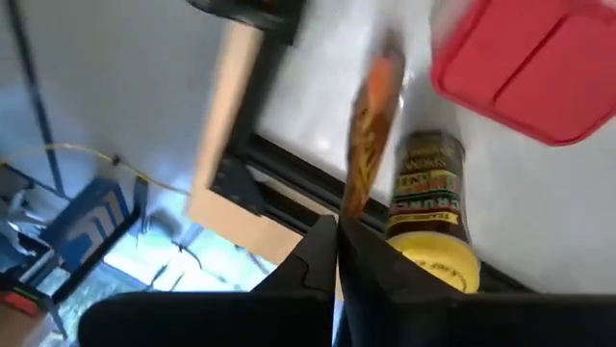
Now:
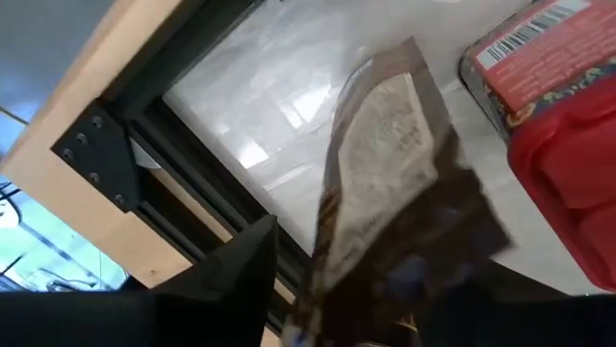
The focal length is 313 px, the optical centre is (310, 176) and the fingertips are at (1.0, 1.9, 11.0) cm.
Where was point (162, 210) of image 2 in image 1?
[281, 208]
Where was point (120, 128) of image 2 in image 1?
[240, 161]
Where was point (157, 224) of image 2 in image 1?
[279, 218]
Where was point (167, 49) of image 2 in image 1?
[248, 103]
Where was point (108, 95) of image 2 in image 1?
[229, 144]
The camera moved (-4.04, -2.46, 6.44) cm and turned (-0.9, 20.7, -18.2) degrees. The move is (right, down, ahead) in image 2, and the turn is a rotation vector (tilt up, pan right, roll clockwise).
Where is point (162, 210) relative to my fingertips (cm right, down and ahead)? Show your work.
Same point in image 1: (281, 208)
Lens distortion: small
Corrected for the turn = (281, 208) rotated by (0.9, -20.7, 18.2) degrees = (150, 175)
Parallax in y = 175 - 210 = -35 px
Pixels from centre = 175 - 176 = -1 px
Depth = (focal length * move down - pixels from centre * move ahead) / parallax = (313 * (-2.46) - (-1) * 6.44) / (-35) = (-769.98 - (-6.44)) / (-35) = -763.54 / (-35) = 21.8 cm
Right of the camera = (x - centre x) * depth / focal length = (162 - 310) * 21.8 / 313 = -10.3 cm
Down from the camera = (y - centre y) * depth / focal length = (210 - 176) * 21.8 / 313 = 2.4 cm
From the fingertips = (right, down, depth) - fingertips = (-10.3, 2.4, 21.8) - (1.0, 1.9, 11.0) = (-11.3, 0.5, 10.8) cm
Would the fingertips close on that exact spot? no
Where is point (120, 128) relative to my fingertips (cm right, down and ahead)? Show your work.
Same point in image 1: (240, 161)
Lens distortion: small
Corrected for the turn = (240, 161) rotated by (0.9, -20.7, 18.2) degrees = (118, 109)
Parallax in y = 109 - 128 = -19 px
Pixels from centre = 109 - 176 = -67 px
Depth = (focal length * move down - pixels from centre * move ahead) / parallax = (313 * (-2.46) - (-67) * 6.44) / (-19) = (-769.98 - (-431.48)) / (-19) = -338.5 / (-19) = 17.8 cm
Right of the camera = (x - centre x) * depth / focal length = (120 - 310) * 17.8 / 313 = -10.8 cm
Down from the camera = (y - centre y) * depth / focal length = (128 - 176) * 17.8 / 313 = -2.7 cm
From the fingertips = (right, down, depth) - fingertips = (-10.8, -2.7, 17.8) - (1.0, 1.9, 11.0) = (-11.8, -4.6, 6.8) cm
Would the fingertips close on that exact spot? no
